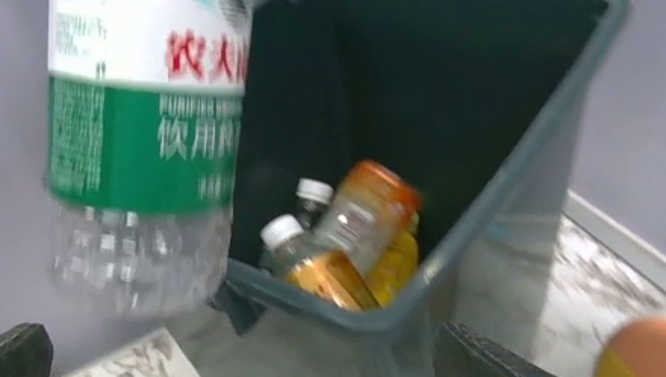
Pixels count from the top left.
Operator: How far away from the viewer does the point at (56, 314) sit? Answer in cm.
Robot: 71.4
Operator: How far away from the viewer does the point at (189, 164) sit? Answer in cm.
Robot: 19.9
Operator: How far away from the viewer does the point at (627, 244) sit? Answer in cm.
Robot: 74.2
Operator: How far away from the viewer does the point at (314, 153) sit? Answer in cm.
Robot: 63.5
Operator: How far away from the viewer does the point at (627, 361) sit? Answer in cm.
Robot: 43.4
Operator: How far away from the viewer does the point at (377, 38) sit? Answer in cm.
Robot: 58.4
